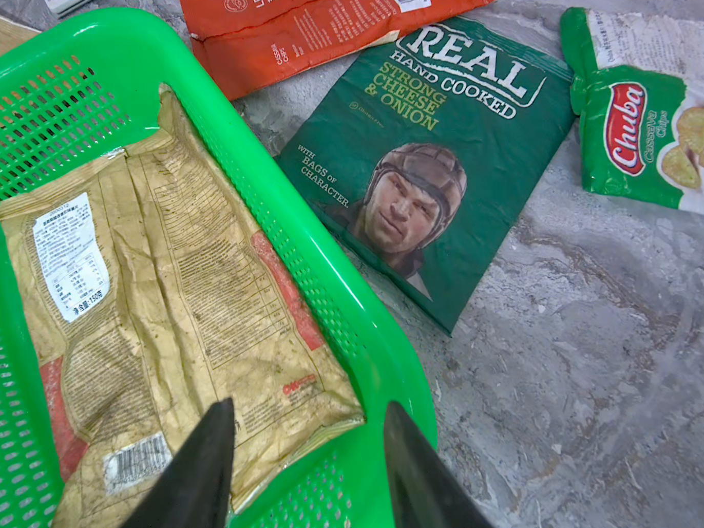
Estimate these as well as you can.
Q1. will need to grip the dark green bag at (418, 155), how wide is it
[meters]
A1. 0.191

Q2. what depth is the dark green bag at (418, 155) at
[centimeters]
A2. 29.6

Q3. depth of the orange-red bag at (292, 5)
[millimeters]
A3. 369

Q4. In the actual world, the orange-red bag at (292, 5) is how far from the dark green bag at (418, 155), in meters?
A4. 0.211

